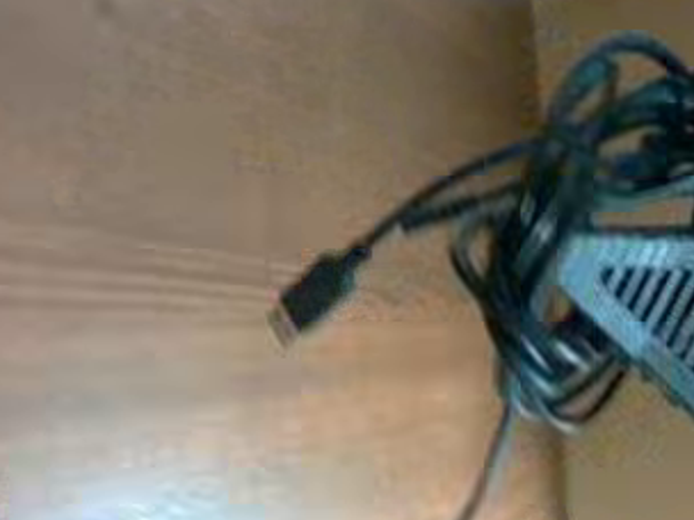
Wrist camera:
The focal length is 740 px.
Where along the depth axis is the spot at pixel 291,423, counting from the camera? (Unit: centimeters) Approximately 49.4 centimeters.
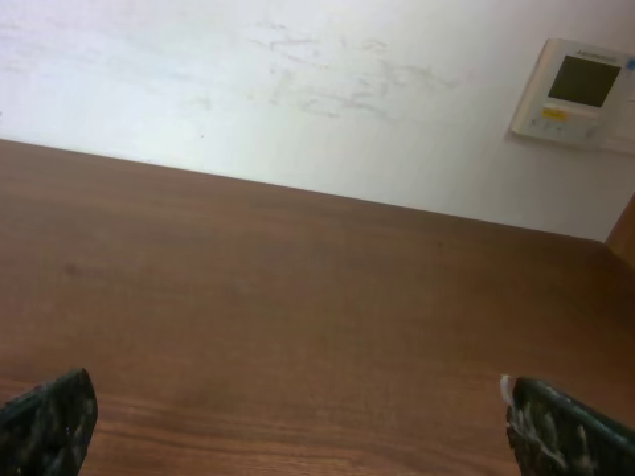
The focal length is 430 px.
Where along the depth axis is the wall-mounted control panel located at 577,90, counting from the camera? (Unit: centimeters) Approximately 57.5 centimeters.
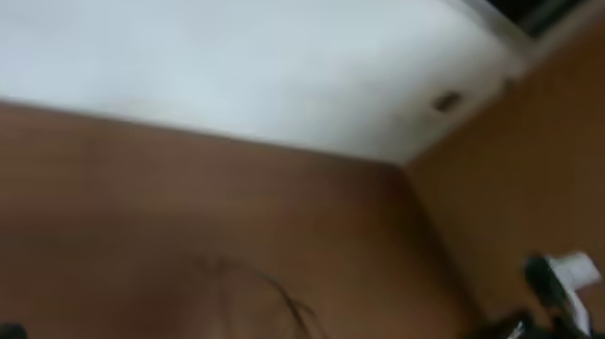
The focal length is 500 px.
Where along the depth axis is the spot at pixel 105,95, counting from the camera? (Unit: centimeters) Approximately 62.8 centimeters.
